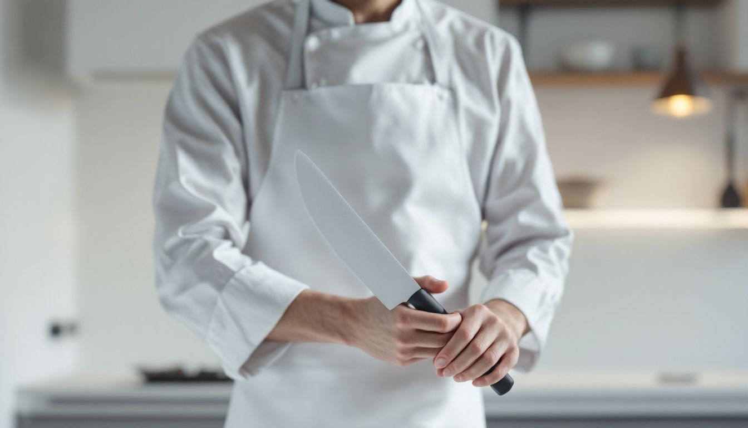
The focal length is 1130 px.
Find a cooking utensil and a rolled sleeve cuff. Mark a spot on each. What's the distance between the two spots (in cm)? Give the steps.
Cooking utensil: at (363, 247), depth ≈ 140.8 cm
Rolled sleeve cuff: at (250, 319), depth ≈ 148.3 cm
Offset in the image plane ≈ 17.9 cm
Depth offset = 148.3 - 140.8 = 7.5 cm
Straight-line distance = √(offset in the image plane² + depth offset²) = √(17.9² + 7.5²) = 19.4 cm
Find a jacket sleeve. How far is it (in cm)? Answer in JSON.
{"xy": [213, 220], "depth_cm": 152.5}
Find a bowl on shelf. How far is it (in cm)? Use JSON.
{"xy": [588, 56], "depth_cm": 282.4}
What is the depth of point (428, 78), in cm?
164.6
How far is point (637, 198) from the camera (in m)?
2.966
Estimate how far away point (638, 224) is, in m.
2.925
